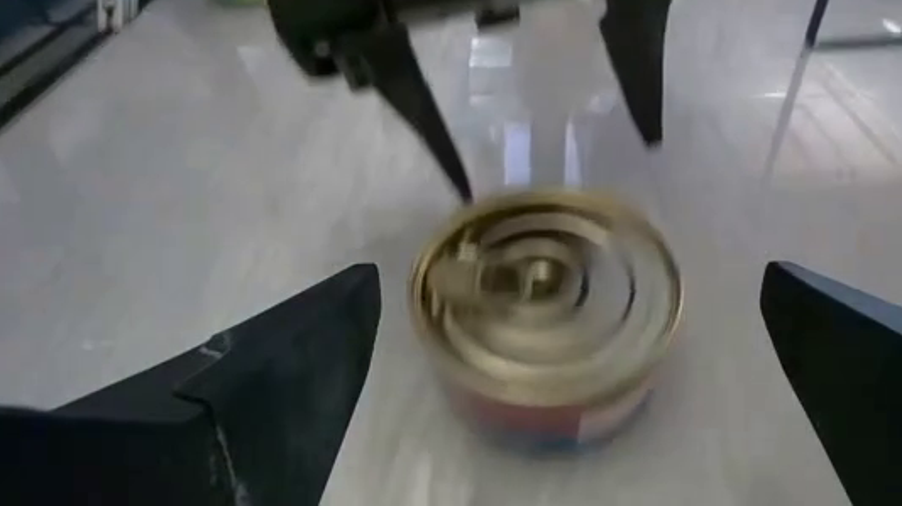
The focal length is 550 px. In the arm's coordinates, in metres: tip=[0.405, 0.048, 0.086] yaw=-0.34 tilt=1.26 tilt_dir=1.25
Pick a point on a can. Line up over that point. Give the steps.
Can: pixel (547, 280)
Spot straight below the gripper: (581, 420)
Error right in the image ≈ -0.007 m
Error up in the image ≈ 0.042 m
Image right, in the arm's axes = (cos(yaw), sin(yaw)) = (cos(-0.34), sin(-0.34)) = (0.943, -0.333)
Image up, in the arm's axes = (-sin(yaw), cos(yaw)) = (0.333, 0.943)
Move = error right × image right + error up × image up = -0.007 × (0.943, -0.333) + 0.042 × (0.333, 0.943) = (0.007, 0.042) m
New position = tip + move = (0.405, 0.048) + (0.007, 0.042) = (0.412, 0.090) m
Length of the move = √(0.007² + 0.042²) = 0.043 m
Lined up before the move (within 0.02 m)? 0.043 ≥ 0.02, so no
